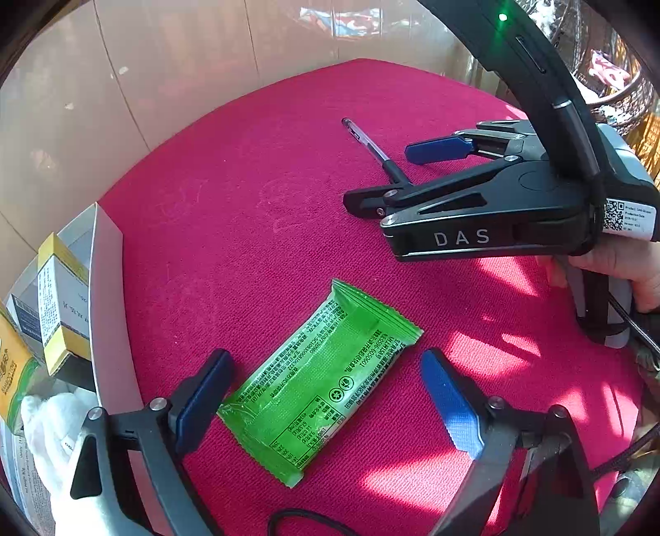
[request] Compare the depth of the spot at pixel (x=420, y=407) and the spot at pixel (x=269, y=183); which is closer to the camera?
[reply] the spot at pixel (x=420, y=407)
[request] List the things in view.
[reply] Green packet, pen, grippers, hand, box of items, pink surface
[request] I want to know how far the red cloth at pixel (x=247, y=215) is from the camera. Answer in cm.
[reply] 16.1cm
[request] Tell me how far into the scene the green snack packet at pixel (x=319, y=385) sits, measured from the camera. Answer in cm.
[reply] 10.0cm
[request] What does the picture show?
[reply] A wrist-camera view shows a gripper's jaws around a green packet on a bright pink surface, with another hand-held gripper labelled DAS near a pen.
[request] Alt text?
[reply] Grippers above a pink surface with a green packet
